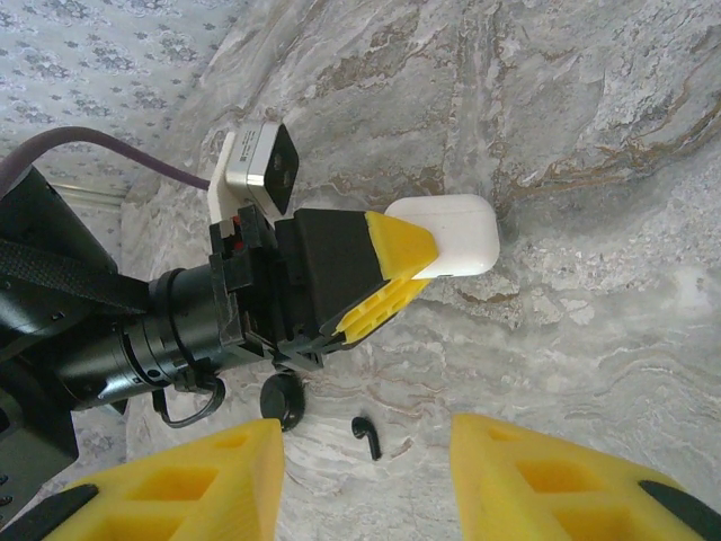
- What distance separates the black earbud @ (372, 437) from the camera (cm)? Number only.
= 30.8
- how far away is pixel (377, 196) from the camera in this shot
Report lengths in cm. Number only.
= 32.7
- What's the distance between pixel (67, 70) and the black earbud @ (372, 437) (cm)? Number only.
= 63.2
